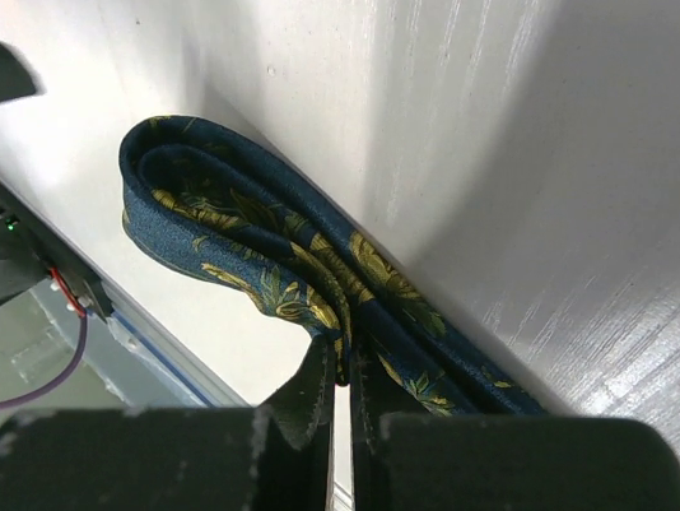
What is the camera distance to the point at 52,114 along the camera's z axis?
0.250m

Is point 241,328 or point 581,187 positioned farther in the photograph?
point 241,328

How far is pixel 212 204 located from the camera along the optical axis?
14.7 cm

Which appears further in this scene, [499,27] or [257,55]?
[257,55]

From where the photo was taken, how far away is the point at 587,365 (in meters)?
0.112

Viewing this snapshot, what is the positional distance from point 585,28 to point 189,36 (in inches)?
4.12

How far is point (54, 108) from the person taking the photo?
0.243 metres

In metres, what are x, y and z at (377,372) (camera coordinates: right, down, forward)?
(0.008, 0.025, 0.102)

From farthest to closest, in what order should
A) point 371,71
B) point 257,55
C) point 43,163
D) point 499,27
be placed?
point 43,163 → point 257,55 → point 371,71 → point 499,27

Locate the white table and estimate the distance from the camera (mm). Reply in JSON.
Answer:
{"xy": [546, 107], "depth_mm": 83}

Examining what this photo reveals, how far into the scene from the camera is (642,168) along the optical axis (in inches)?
3.08

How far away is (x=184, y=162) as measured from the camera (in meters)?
0.147

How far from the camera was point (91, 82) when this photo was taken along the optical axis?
0.196 meters

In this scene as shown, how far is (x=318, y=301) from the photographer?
5.30 inches

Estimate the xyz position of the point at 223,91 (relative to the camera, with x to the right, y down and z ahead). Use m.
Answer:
(-0.033, -0.047, 0.141)

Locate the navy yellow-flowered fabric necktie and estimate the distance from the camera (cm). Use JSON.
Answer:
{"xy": [254, 246], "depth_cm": 14.2}

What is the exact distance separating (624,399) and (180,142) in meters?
0.137

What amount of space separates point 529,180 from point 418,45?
0.108 feet

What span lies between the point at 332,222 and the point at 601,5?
82 millimetres
